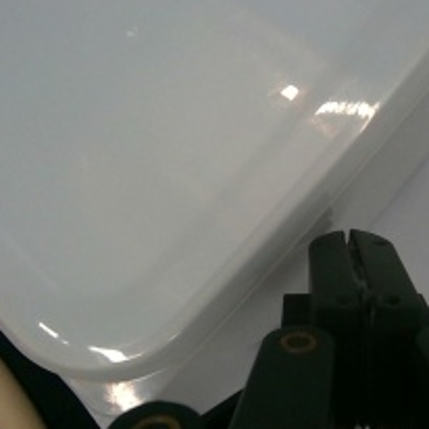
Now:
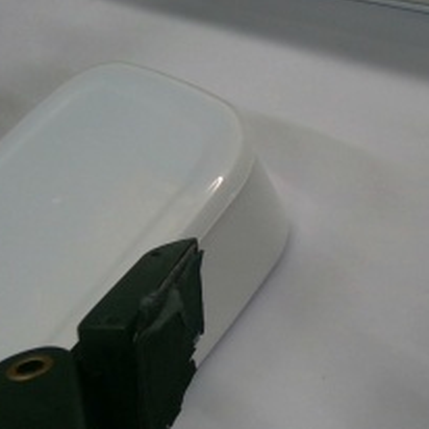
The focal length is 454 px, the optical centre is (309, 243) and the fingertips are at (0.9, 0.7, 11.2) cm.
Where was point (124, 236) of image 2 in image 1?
[243, 134]
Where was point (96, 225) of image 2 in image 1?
[196, 97]
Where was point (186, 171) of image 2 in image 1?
[343, 40]
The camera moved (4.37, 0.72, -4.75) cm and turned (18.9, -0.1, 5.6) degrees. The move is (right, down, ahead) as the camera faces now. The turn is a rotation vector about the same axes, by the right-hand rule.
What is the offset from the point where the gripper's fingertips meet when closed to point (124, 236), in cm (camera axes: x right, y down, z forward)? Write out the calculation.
In image 1: (243, 134)
Lens distortion: small
With the camera's turn undone = (243, 134) rotated by (-18.9, 0.1, -5.6) degrees = (242, 292)
Shift in x = 242 - 124 = 118 px
Pixels from centre = 242 - 309 = -67 px
Depth = (focal length × move right - pixels from centre × move ahead) / shift = (454 × 4.37 - (-67) × (-4.75)) / 118 = (1983.98 - 318.25) / 118 = 1665.73 / 118 = 14.1 cm
Right of the camera = (x - centre x) × depth / focal length = (124 - 309) × 14.1 / 454 = -5.7 cm
Down from the camera = (y - centre y) × depth / focal length = (236 - 243) × 14.1 / 454 = -0.2 cm
Offset = (right, down, depth) - fingertips = (-5.7, -0.2, 14.1) - (0.9, 0.7, 11.2) = (-6.6, -0.9, 2.9) cm
Between the fingers? no
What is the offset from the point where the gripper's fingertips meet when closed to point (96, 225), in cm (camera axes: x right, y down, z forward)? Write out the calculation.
In image 1: (196, 97)
Lens distortion: small
With the camera's turn undone = (196, 97) rotated by (-18.9, 0.1, -5.6) degrees = (196, 262)
Shift in x = 196 - 96 = 100 px
Pixels from centre = 196 - 309 = -113 px
Depth = (focal length × move right - pixels from centre × move ahead) / shift = (454 × 4.37 - (-113) × (-4.75)) / 100 = (1983.98 - 536.75) / 100 = 1447.23 / 100 = 14.5 cm
Right of the camera = (x - centre x) × depth / focal length = (96 - 309) × 14.5 / 454 = -6.8 cm
Down from the camera = (y - centre y) × depth / focal length = (225 - 243) × 14.5 / 454 = -0.6 cm
Offset = (right, down, depth) - fingertips = (-6.8, -0.6, 14.5) - (0.9, 0.7, 11.2) = (-7.7, -1.3, 3.3) cm
Between the fingers? no
